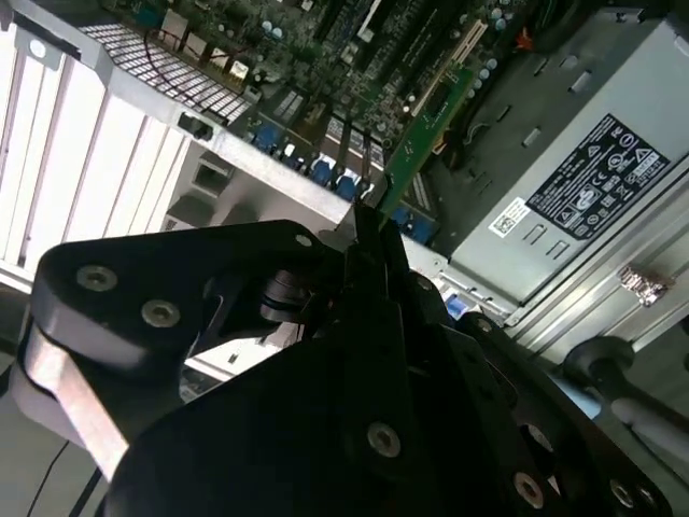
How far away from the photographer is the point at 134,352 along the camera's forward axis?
68mm

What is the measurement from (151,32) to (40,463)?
171.4 cm

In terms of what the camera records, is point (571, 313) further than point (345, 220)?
Yes

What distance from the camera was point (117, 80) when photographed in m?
0.228

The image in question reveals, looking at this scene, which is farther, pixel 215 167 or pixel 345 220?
pixel 215 167

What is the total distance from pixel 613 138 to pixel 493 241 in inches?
3.40

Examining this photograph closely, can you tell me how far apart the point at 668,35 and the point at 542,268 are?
0.140 meters

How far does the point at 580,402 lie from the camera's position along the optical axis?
1.731 ft

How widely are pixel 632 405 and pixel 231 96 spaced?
522mm

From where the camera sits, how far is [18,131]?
1.384 feet

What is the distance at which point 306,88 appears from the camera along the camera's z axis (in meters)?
0.370

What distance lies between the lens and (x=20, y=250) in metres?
0.498

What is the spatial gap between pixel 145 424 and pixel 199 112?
0.678ft

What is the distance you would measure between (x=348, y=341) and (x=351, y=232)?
6.9 centimetres

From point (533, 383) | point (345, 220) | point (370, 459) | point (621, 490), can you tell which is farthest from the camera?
point (345, 220)

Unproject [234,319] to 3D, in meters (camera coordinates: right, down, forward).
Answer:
(-0.027, 0.016, 0.104)

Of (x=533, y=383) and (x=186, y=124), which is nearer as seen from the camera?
(x=533, y=383)

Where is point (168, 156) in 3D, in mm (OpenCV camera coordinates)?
(-176, -99, 427)

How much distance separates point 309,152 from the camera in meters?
0.286

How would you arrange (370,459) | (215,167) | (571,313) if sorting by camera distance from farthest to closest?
1. (571,313)
2. (215,167)
3. (370,459)

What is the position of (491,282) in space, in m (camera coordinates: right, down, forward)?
(0.099, 0.018, 0.285)

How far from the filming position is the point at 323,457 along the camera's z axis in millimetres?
65

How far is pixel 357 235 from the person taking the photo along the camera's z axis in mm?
141
